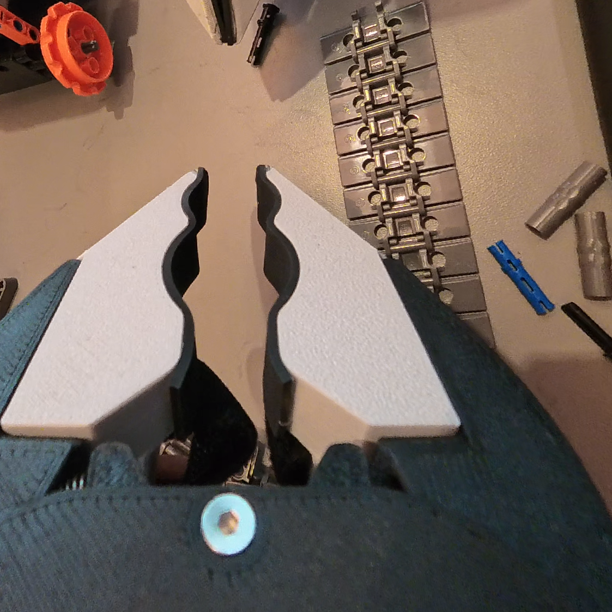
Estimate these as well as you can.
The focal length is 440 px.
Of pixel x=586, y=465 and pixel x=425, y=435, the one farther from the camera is pixel x=586, y=465.
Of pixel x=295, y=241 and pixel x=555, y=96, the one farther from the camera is pixel x=555, y=96.
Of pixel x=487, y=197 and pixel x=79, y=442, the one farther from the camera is pixel x=487, y=197.
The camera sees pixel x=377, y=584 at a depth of fifty-three millimetres.
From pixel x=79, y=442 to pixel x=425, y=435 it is forty-nine millimetres.
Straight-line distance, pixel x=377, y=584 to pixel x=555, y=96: one hundred forty-seven millimetres.
